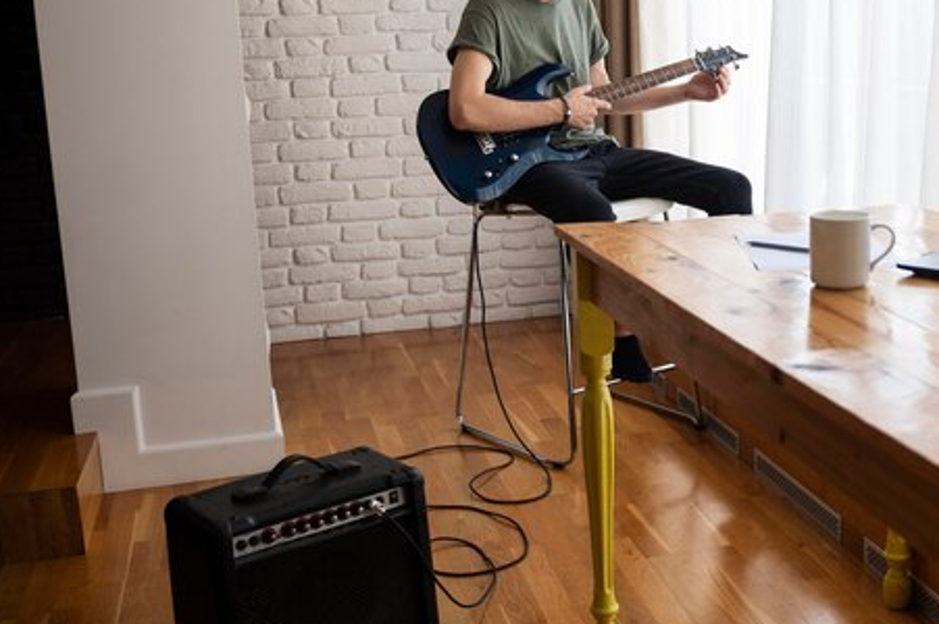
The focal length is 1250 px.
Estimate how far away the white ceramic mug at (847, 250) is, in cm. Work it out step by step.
Opposite edges: (809, 246), (895, 246)
True size ≈ 10.9 cm
Apparent size = 895 - 809 = 86 px
Depth = focal length * true size / apparent size = 1250 * 10.9 / 86 = 158.4 cm
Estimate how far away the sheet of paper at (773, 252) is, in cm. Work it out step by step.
Opposite edges: (740, 243), (808, 242)
True size ≈ 10.1 cm
Apparent size = sqrt((808 - 740)^2 + (243 - 242)^2) = 68 px
Depth = focal length * true size / apparent size = 1250 * 10.1 / 68 = 185.7 cm
